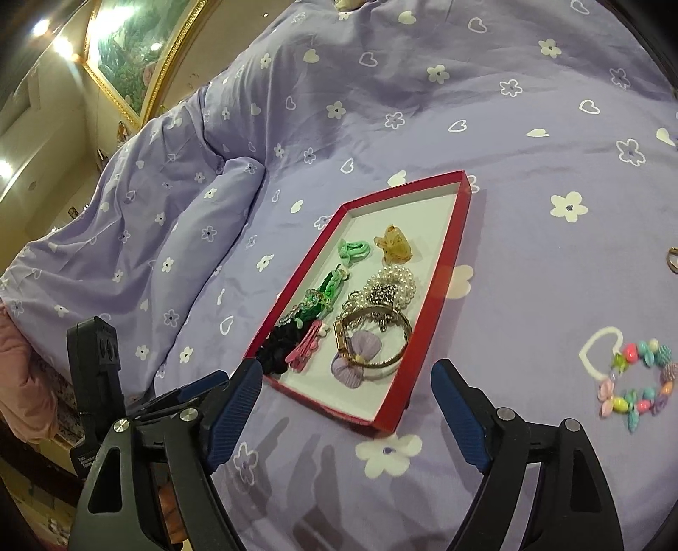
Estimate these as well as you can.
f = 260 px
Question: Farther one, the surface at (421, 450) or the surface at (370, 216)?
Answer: the surface at (370, 216)

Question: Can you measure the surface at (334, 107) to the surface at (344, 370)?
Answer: approx. 21.5 in

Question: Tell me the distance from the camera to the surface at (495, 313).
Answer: approx. 6.6 in

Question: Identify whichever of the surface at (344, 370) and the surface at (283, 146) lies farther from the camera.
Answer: the surface at (283, 146)

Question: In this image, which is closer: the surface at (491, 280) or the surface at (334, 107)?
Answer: the surface at (491, 280)

